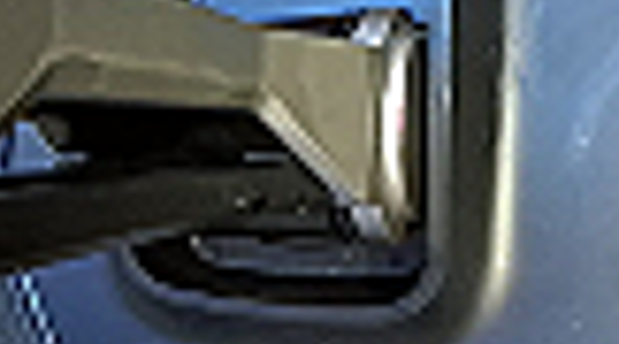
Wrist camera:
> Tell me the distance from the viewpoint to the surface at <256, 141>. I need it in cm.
29.3cm
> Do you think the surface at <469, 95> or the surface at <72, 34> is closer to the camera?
The surface at <72, 34>
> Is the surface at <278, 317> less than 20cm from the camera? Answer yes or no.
No
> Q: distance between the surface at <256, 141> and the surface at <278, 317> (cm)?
16.0cm
